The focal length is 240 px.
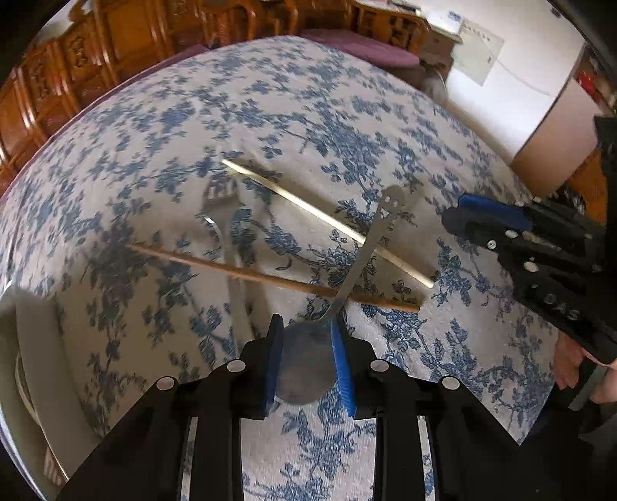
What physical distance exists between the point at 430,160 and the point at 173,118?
11.91 inches

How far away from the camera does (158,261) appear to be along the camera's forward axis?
0.15m

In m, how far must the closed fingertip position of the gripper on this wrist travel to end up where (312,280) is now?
0.03

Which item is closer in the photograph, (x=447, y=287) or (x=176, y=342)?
(x=176, y=342)

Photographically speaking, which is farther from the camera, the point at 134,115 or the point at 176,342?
the point at 134,115

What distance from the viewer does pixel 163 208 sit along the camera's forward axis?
0.17 m

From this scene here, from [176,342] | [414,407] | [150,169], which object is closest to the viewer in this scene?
[414,407]

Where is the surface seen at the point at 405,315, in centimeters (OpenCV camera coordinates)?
(6.4, 3.5, 14.5)

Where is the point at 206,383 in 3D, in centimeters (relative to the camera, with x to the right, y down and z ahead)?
(-3.5, 4.2, 6.8)

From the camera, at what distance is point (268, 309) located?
0.14 metres

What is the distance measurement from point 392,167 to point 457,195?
0.07 m

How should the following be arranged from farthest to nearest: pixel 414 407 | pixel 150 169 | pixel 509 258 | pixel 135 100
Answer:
pixel 135 100 → pixel 150 169 → pixel 509 258 → pixel 414 407

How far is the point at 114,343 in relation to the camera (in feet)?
0.39

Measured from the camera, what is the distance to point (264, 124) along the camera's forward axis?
0.694 feet

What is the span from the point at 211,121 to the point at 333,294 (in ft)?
0.73

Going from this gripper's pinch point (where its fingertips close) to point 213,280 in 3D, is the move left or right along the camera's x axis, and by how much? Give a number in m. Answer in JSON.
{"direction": "left", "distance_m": 0.062}

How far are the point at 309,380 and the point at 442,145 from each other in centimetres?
28.2

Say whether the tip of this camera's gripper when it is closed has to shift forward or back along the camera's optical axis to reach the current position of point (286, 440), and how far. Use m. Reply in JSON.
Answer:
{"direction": "back", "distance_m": 0.021}

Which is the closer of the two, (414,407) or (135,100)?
(414,407)

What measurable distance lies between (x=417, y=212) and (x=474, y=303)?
3.48 inches

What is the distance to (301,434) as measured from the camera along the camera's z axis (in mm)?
112

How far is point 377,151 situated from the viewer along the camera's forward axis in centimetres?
20.6

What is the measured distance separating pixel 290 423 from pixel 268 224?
13.1cm

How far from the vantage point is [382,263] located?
0.16 m

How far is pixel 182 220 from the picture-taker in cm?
16.1

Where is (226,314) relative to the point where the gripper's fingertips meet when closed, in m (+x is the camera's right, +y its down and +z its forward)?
(-0.050, -0.003, 0.007)

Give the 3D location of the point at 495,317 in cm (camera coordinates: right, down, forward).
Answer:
(15.5, 4.6, 14.7)
